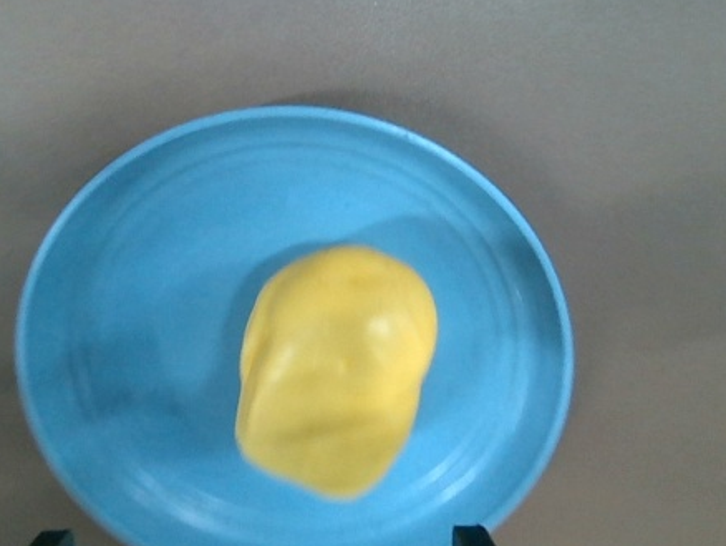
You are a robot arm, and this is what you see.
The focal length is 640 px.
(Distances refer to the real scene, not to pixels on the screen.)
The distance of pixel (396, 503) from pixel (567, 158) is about 6 inches.
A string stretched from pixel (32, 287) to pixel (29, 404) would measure 2 inches.
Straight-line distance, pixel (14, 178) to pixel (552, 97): 7 inches.
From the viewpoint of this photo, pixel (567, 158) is 9 inches away.
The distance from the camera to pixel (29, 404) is 9 inches.
